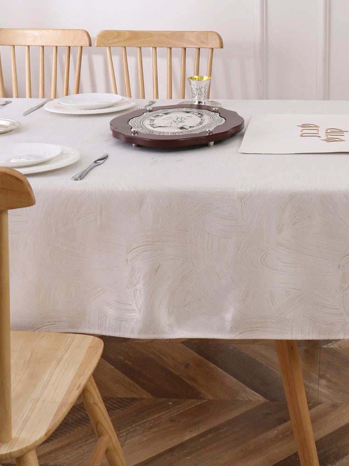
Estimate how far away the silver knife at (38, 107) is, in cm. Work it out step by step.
Edge pixels: (22, 115), (51, 98)
Actual size across the view ≈ 9.1 cm
Size in pixels = √((51 - 22)² + (115 - 98)²) = 34 px
Focal length ≈ 670 px
Depth = focal length · actual size / size in pixels = 670 · 9.1 / 34 = 179.3 cm
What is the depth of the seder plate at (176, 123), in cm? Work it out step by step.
Edge pixels: (110, 129), (244, 121)
Actual size across the view ≈ 28.9 cm
Size in pixels = √((244 - 110)² + (129 - 121)²) = 134 px
Depth = focal length · actual size / size in pixels = 670 · 28.9 / 134 = 144.5 cm
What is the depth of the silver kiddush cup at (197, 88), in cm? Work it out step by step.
Edge pixels: (199, 75), (199, 104)
Actual size across the view ≈ 7.1 cm
Size in pixels = 104 - 75 = 29 px
Depth = focal length · actual size / size in pixels = 670 · 7.1 / 29 = 164.0 cm
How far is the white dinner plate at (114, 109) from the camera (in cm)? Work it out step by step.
Edge pixels: (44, 107), (134, 106)
Actual size across the view ≈ 23.2 cm
Size in pixels = √((134 - 44)² + (107 - 106)²) = 90 px
Depth = focal length · actual size / size in pixels = 670 · 23.2 / 90 = 172.7 cm
